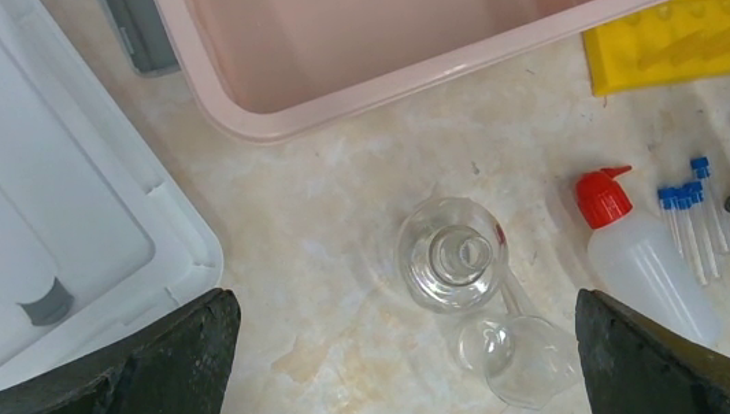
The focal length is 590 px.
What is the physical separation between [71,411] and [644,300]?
0.406 meters

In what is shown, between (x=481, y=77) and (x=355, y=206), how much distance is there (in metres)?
0.140

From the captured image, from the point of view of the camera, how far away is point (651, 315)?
0.417 metres

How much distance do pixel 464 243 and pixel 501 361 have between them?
0.416 feet

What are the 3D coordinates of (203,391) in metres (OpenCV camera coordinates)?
(-0.034, 0.039, 0.125)

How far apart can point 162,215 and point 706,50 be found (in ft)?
1.446

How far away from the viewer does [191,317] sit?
0.399 feet

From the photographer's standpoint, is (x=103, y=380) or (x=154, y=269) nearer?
(x=103, y=380)

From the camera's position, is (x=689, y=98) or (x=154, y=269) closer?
(x=154, y=269)

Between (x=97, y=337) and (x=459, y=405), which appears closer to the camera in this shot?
(x=97, y=337)

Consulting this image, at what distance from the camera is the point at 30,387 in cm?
8.8

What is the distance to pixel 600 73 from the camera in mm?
460

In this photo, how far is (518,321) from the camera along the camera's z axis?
1.439 ft

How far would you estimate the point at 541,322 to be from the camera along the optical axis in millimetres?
441

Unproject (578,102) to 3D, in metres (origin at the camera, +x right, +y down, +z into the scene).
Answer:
(0.171, -0.084, 0.465)

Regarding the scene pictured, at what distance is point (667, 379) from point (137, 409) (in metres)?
0.086

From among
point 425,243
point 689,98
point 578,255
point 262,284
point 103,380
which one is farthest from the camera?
point 689,98

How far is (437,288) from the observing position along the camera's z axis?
0.371 metres

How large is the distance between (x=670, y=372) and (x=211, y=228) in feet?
1.161

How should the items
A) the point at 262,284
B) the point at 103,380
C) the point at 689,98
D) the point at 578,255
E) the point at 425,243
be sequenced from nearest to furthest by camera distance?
the point at 103,380, the point at 425,243, the point at 262,284, the point at 578,255, the point at 689,98

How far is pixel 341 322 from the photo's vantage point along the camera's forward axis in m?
0.418

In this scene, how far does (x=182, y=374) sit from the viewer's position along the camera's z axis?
0.114 metres

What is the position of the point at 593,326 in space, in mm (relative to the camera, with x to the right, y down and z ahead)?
(52, 27, 130)
